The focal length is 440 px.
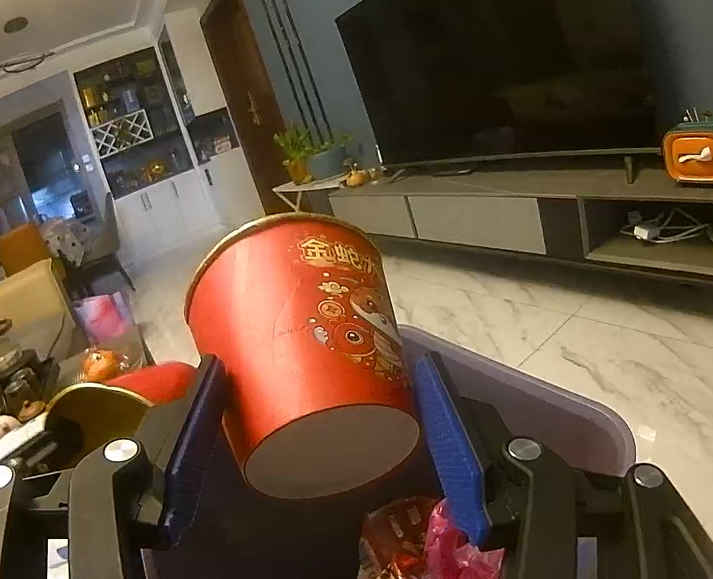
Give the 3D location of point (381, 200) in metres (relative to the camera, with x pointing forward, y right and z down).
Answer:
(1.918, 0.111, -0.392)

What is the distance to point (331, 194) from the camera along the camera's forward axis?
7.493ft

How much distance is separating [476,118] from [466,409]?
66.87 inches

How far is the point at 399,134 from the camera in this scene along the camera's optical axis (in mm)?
1993

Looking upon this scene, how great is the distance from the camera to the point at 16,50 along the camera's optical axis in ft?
9.01

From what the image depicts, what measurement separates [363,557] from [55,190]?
4.97 metres

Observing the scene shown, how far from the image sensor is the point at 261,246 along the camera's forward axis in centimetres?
12.6

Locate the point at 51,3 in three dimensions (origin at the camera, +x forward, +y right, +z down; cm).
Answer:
(238.6, -246.1, -231.2)

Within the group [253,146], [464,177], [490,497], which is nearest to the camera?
[490,497]

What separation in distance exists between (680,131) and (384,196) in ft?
4.17

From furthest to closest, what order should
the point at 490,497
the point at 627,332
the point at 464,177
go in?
1. the point at 464,177
2. the point at 627,332
3. the point at 490,497

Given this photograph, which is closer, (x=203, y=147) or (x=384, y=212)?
(x=384, y=212)

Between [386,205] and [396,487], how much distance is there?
1645 millimetres

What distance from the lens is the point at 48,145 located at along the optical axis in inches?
146.99

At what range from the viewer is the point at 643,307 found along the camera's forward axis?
109.1 cm

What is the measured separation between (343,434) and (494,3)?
5.220ft

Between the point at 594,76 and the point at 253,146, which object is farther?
the point at 253,146

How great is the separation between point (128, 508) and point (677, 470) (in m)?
0.89

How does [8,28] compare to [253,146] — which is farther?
[253,146]

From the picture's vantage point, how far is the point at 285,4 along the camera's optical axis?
7.984ft

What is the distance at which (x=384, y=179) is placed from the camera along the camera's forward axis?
7.063 ft

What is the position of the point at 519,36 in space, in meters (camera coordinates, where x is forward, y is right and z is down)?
(1.238, 0.565, -0.838)

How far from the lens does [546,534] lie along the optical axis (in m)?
0.06
